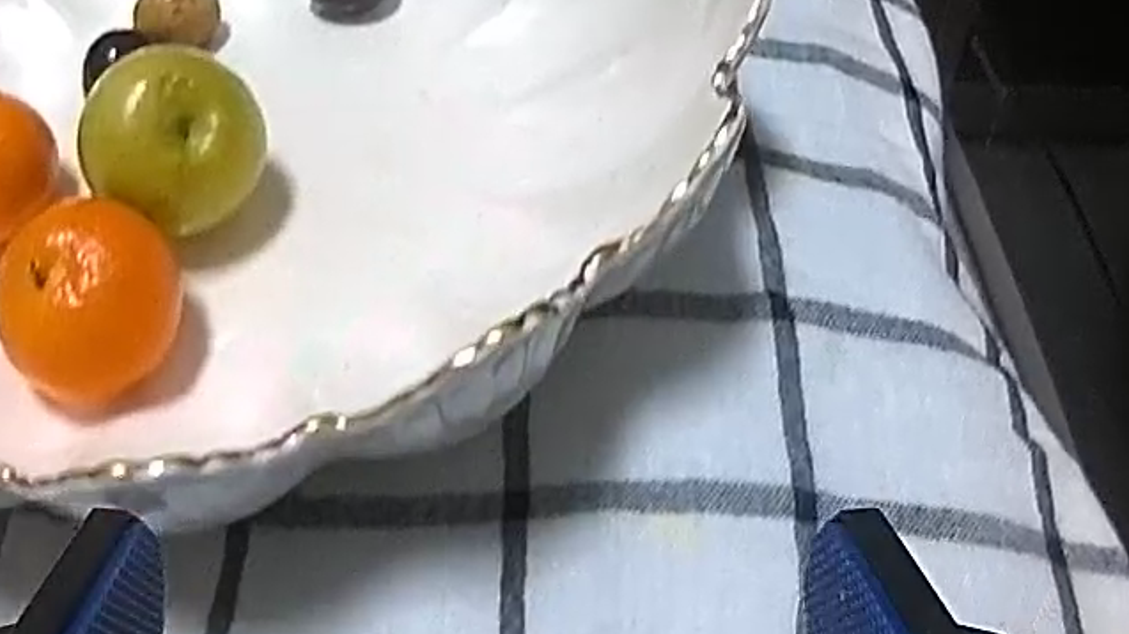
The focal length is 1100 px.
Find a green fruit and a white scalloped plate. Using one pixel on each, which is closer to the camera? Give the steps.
Green fruit: pixel (169, 137), depth ~ 25.1 cm
White scalloped plate: pixel (493, 153), depth ~ 29.7 cm
Depths: 25.1 < 29.7
Closer to the camera: green fruit
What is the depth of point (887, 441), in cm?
22.8
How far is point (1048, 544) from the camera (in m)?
0.213
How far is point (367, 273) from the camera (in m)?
0.270
